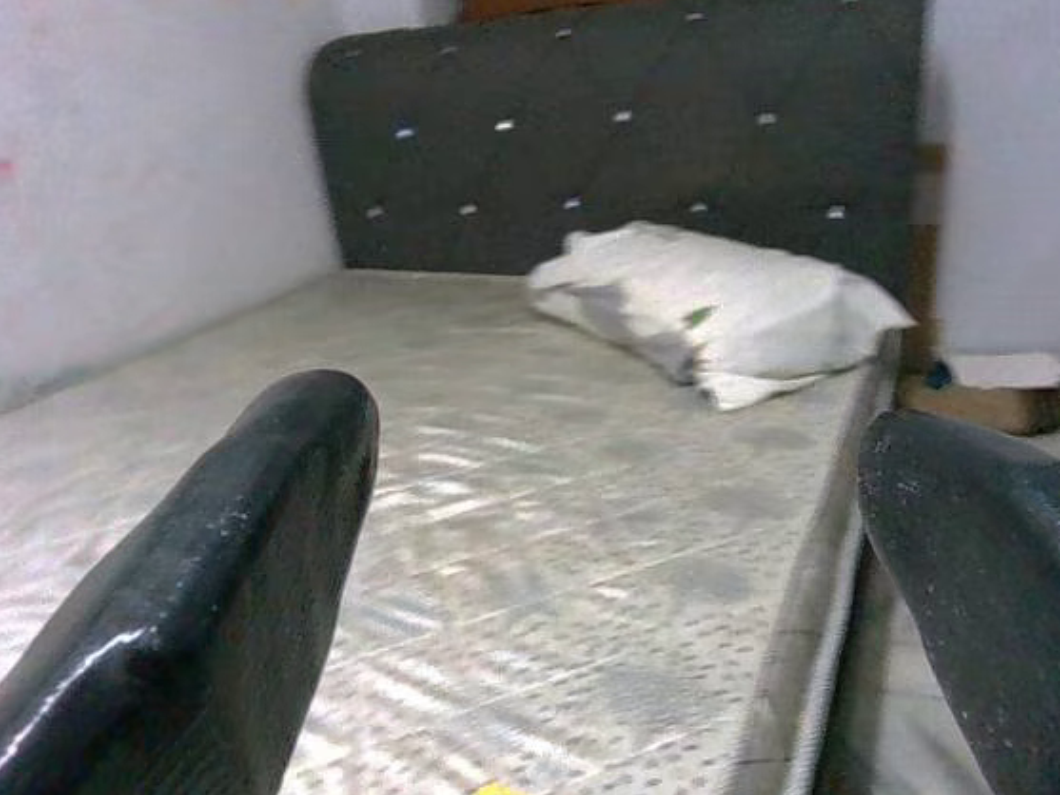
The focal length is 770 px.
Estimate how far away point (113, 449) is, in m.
0.977
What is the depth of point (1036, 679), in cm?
6.9
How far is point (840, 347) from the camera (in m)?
1.113
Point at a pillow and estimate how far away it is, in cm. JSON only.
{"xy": [743, 320], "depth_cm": 108.8}
